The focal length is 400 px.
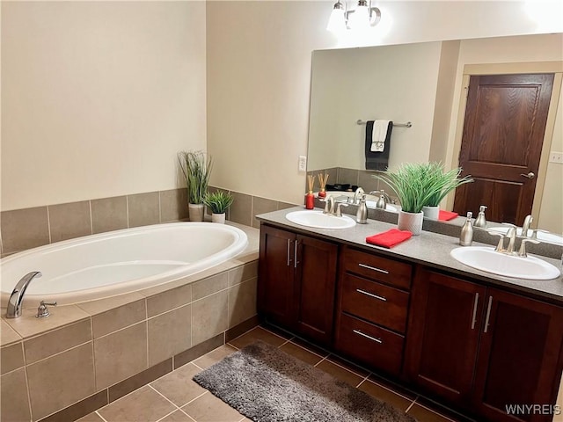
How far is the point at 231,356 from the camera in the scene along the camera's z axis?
2.44 metres

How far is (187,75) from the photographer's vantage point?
3.38 meters

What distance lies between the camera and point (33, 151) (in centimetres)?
257

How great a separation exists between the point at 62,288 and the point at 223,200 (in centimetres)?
138

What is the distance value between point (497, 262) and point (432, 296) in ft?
1.34

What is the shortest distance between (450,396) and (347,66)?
6.81 ft

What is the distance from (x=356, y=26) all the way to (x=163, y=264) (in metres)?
2.18

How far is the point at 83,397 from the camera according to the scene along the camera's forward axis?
190 cm

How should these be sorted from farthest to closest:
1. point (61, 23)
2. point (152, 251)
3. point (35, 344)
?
point (152, 251) > point (61, 23) > point (35, 344)

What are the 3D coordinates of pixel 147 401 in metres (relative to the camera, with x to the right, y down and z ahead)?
(-0.69, 0.98, 2.06)

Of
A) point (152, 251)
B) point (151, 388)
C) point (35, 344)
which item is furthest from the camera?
point (152, 251)

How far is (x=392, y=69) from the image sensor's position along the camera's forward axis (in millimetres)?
2531

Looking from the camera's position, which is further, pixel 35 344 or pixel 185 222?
pixel 185 222

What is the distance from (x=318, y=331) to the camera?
2.47 metres

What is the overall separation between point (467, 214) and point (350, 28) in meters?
1.39

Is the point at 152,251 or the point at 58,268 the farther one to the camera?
the point at 152,251

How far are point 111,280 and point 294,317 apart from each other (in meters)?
1.32

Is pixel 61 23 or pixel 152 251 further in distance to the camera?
pixel 152 251

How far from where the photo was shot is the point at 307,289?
2.49 metres

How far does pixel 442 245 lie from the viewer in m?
2.20

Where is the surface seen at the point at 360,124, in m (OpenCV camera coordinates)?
(0.54, -0.59, 2.73)

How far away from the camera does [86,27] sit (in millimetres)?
2678

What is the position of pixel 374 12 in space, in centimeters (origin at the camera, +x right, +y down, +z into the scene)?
(58, -123, 248)
